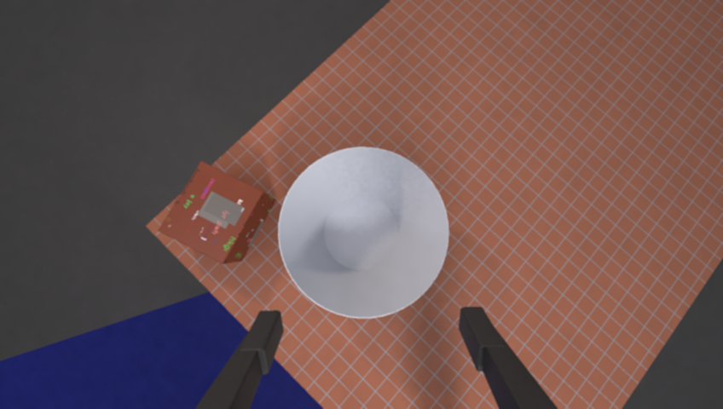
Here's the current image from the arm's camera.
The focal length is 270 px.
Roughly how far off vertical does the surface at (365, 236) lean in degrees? 90°
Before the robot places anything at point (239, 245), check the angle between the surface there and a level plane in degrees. 90°
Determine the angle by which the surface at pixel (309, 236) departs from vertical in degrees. 24°
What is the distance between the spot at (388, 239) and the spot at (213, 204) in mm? 257 millimetres
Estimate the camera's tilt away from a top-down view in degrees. 9°
